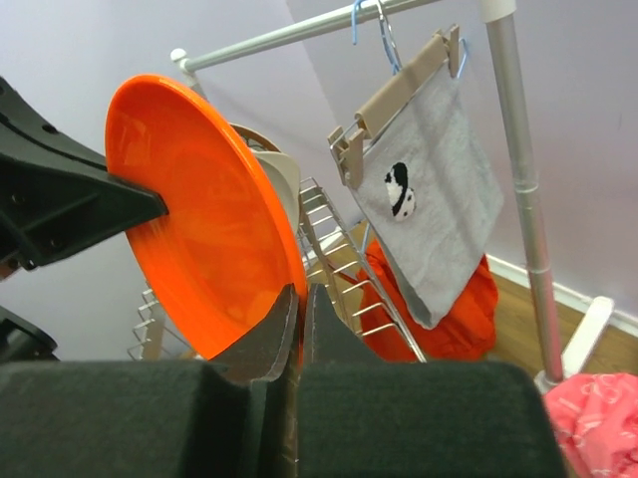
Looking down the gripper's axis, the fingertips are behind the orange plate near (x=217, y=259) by 2 in.
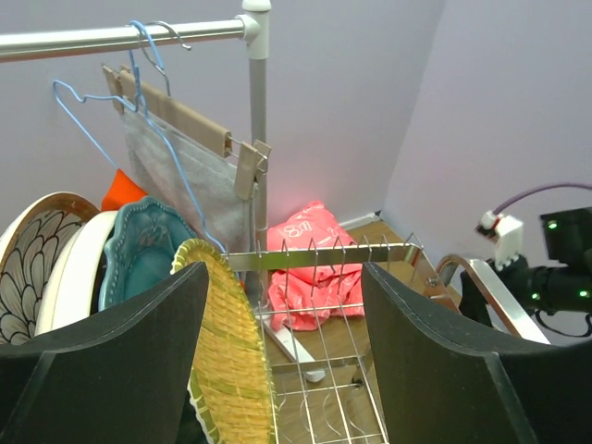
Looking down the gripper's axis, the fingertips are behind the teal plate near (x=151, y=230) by 3 in.
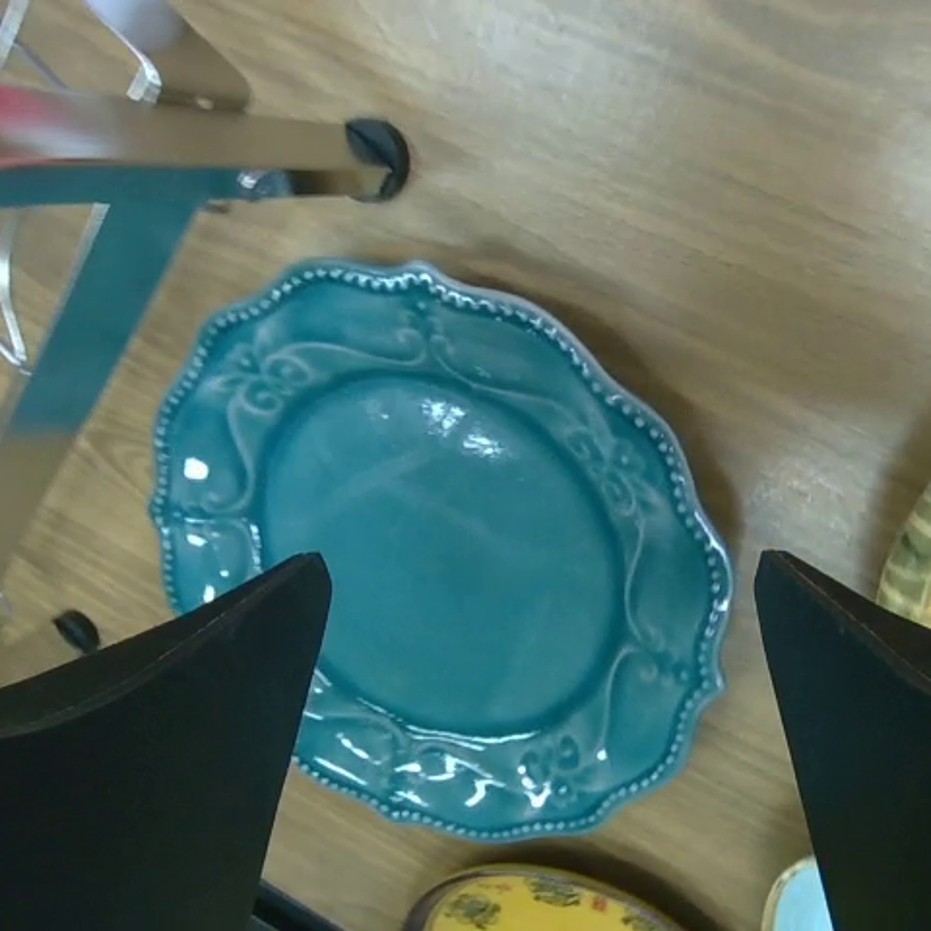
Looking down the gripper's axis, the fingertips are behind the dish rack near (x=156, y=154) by 2 in.
